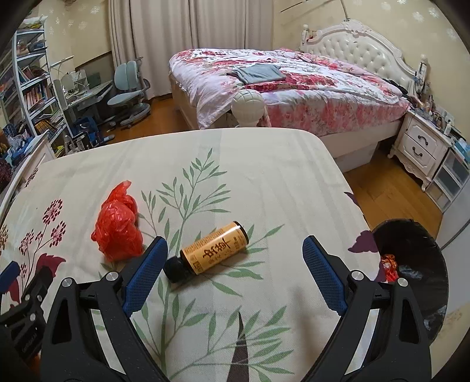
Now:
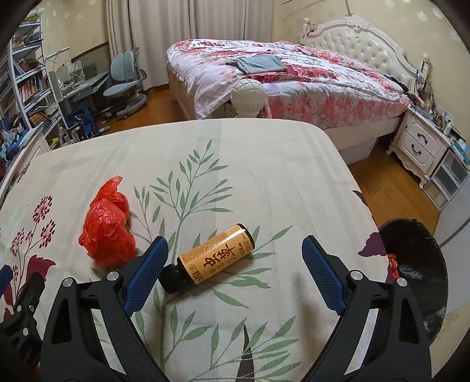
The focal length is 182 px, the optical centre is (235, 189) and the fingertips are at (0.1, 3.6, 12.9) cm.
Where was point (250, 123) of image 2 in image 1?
[247, 132]
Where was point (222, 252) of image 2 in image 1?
[219, 245]
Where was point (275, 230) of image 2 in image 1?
[269, 228]
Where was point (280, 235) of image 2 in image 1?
[273, 232]
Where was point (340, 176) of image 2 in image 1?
[333, 179]
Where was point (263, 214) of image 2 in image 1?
[257, 214]
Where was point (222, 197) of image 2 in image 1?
[221, 200]
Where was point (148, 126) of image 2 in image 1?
[151, 136]
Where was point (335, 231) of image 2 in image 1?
[326, 229]
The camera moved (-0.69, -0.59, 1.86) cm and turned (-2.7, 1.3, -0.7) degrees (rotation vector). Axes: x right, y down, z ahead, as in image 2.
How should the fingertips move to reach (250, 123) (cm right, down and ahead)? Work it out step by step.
Same point in image 1: (247, 132)
Lens distortion: small
With the camera's turn undone = (247, 132) rotated by (2.7, -1.3, 0.7) degrees = (244, 123)
Parallax in x = 244 - 250 = -6 px, too small to triangulate
Depth by eye ≈ 26.1 cm
Right of the camera ≈ 2.2 cm
Down from the camera ≈ -9.9 cm
Offset = (right, down, depth) - fingertips = (2.2, -9.9, 26.1) - (0.1, 3.6, 12.9) = (2.1, -13.5, 13.2) cm
If I closed now, would that point be between the fingertips? no
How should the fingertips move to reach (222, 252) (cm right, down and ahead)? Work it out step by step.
Same point in image 1: (219, 245)
Lens distortion: small
With the camera's turn undone = (219, 245) rotated by (2.7, -1.3, 0.7) degrees = (214, 236)
Parallax in y = 236 - 252 = -16 px
Pixels from centre = 236 - 189 = 47 px
Depth = (focal length * move down - pixels from centre * move ahead) / parallax = (182 * (-0.59) - 47 * 1.86) / (-16) = (-107.38 - 87.42) / (-16) = -194.8 / (-16) = 12.2 cm
Right of the camera = (x - centre x) * depth / focal length = (222 - 235) * 12.2 / 182 = -0.9 cm
Down from the camera = (y - centre y) * depth / focal length = (252 - 189) * 12.2 / 182 = 4.2 cm
Offset = (right, down, depth) - fingertips = (-0.9, 4.2, 12.2) - (0.1, 3.6, 12.9) = (-1.0, 0.6, -0.7) cm
If I closed now, would that point be between the fingertips? yes
